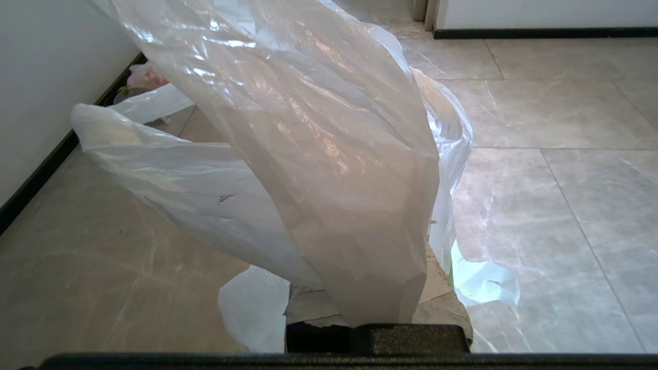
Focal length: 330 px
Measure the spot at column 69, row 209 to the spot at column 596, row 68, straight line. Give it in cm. My estimate is 200.7 cm.
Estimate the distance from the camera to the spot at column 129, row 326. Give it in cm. Somewhere near 73.3 cm.
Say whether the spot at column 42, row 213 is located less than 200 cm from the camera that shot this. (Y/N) Y
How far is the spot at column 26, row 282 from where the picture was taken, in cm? Depth: 81.6 cm.
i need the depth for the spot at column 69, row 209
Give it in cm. Roughly 97.2 cm.
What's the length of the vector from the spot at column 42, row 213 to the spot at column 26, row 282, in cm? Estimated: 23.6 cm.
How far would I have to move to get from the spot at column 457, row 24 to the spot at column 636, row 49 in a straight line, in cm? It comes to 78.9 cm.
